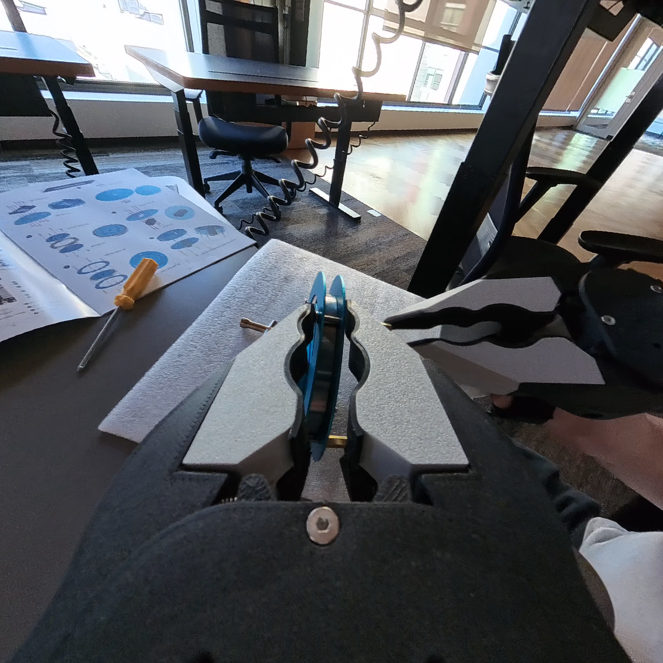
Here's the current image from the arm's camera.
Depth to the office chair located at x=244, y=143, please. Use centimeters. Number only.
163.9

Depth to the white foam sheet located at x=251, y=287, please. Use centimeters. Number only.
32.5

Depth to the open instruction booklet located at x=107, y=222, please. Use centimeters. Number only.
37.0

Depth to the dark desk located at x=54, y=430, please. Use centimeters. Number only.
19.6

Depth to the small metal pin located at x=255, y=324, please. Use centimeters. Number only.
27.8

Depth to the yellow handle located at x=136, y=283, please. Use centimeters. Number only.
28.8

